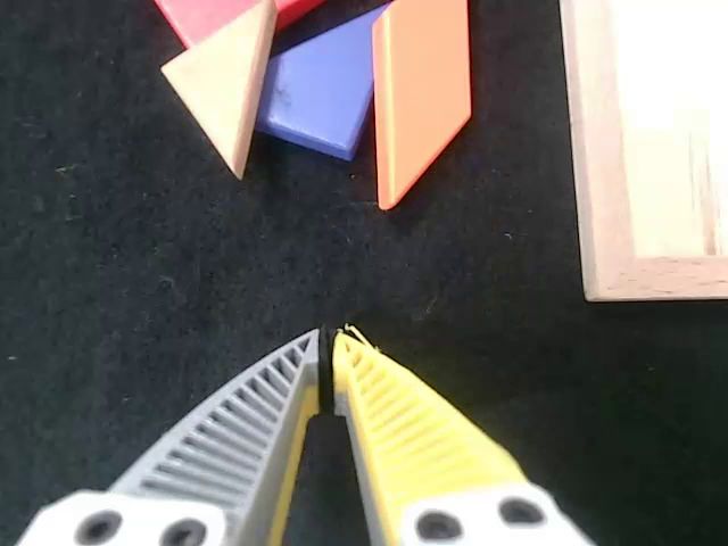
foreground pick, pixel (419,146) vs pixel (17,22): pixel (419,146)
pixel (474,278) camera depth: 137 mm
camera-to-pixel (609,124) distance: 138 mm
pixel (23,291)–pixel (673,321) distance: 174 mm
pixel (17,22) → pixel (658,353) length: 202 mm
